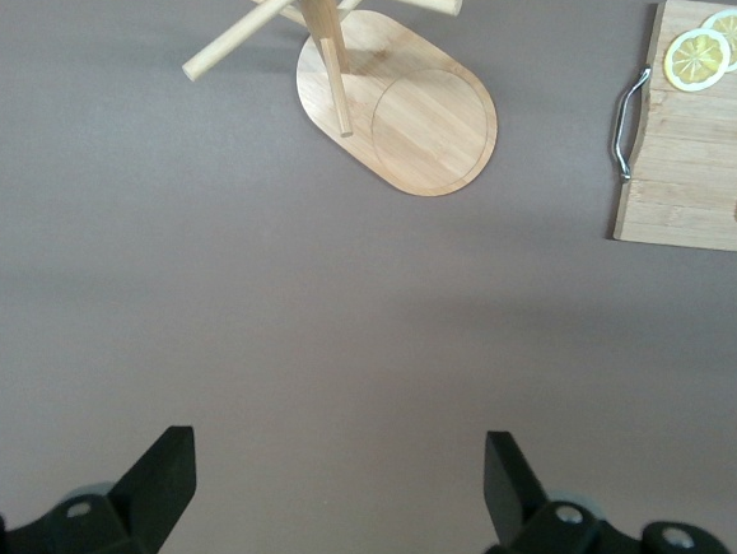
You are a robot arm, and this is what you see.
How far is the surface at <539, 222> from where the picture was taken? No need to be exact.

21in

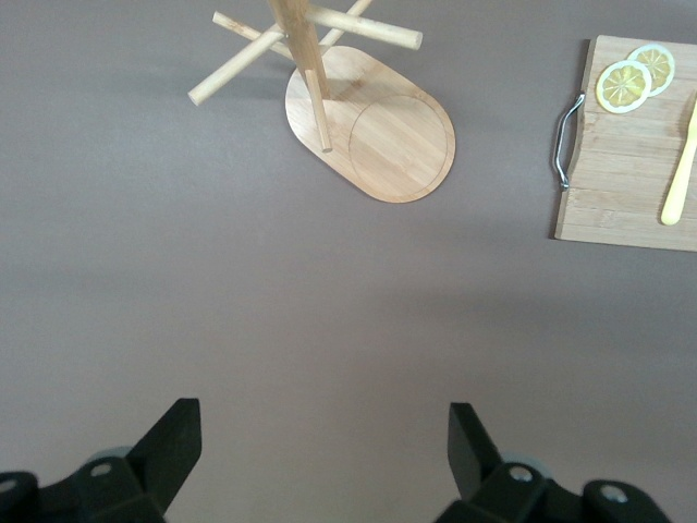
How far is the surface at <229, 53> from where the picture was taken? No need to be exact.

20in

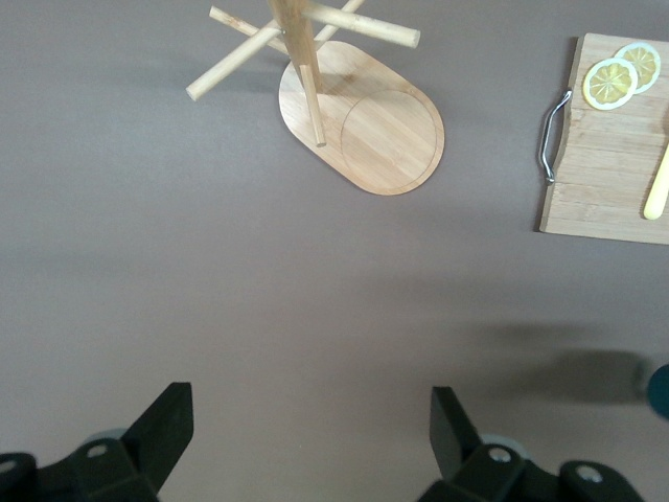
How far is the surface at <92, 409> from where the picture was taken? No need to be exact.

23in

